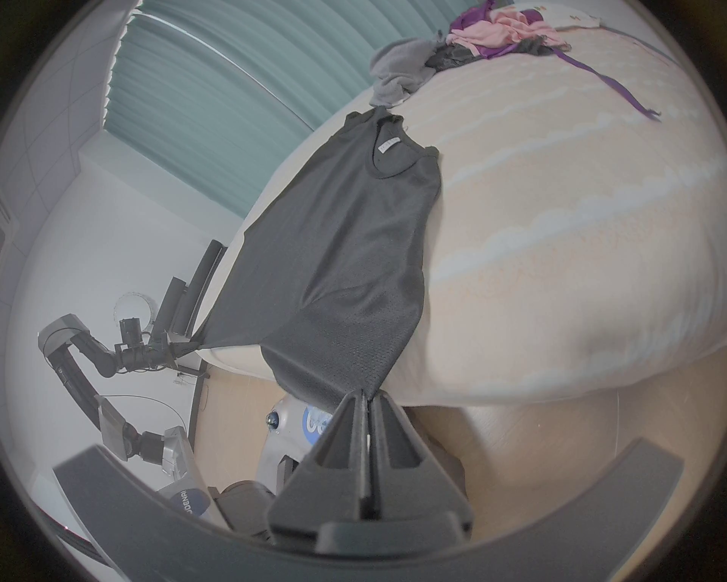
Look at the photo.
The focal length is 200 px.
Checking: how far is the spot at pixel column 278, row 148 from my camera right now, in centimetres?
154.5
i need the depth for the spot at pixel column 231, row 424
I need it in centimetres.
108.5
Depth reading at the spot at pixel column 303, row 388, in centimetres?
13.3
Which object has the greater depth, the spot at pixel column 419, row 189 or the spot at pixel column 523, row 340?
spot at pixel column 419, row 189
